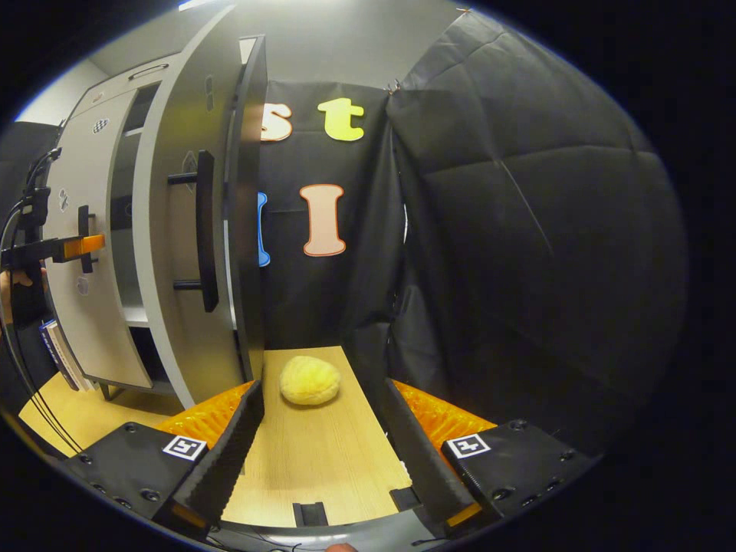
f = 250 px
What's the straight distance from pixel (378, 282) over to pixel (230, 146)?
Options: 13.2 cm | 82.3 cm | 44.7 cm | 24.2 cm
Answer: 82.3 cm
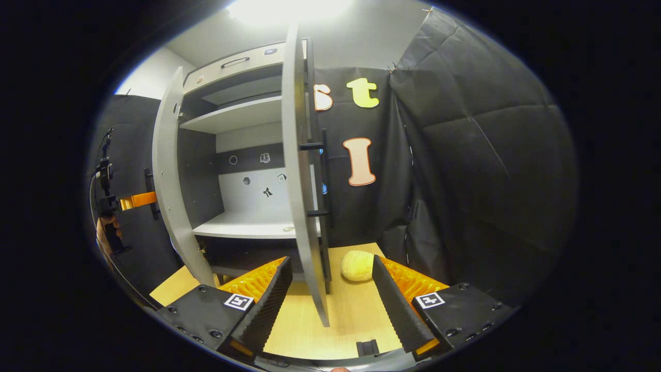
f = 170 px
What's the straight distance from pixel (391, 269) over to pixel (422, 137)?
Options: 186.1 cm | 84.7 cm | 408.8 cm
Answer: 84.7 cm
